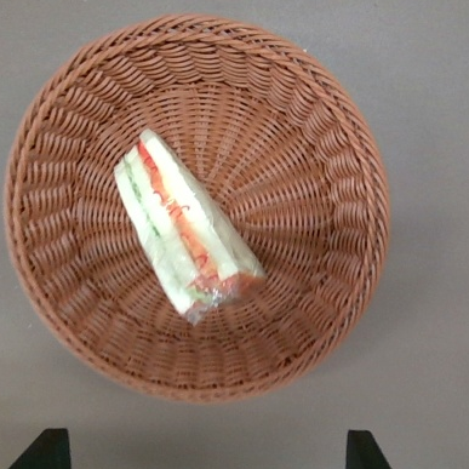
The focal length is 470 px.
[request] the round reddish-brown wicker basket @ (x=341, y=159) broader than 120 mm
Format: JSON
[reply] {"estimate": true}
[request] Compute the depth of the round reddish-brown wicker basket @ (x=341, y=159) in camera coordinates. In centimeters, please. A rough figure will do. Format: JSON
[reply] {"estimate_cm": 35}
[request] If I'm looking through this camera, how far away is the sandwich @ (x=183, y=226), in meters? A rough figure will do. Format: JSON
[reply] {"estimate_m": 0.31}
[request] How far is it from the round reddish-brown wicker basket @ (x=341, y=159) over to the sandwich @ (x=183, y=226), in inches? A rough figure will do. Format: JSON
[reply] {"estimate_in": 5}
